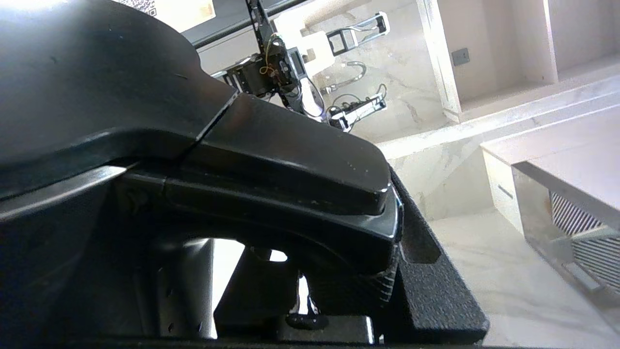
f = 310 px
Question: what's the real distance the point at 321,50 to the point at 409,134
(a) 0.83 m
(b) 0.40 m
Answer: (a) 0.83 m

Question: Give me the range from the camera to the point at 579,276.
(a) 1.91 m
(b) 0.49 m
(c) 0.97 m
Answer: (c) 0.97 m

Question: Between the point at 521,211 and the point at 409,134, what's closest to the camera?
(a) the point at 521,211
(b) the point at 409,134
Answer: (a) the point at 521,211

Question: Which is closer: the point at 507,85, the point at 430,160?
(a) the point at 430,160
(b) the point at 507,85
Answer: (a) the point at 430,160

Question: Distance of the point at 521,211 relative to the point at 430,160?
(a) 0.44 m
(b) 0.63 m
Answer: (a) 0.44 m

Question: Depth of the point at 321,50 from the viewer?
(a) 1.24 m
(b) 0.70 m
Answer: (a) 1.24 m

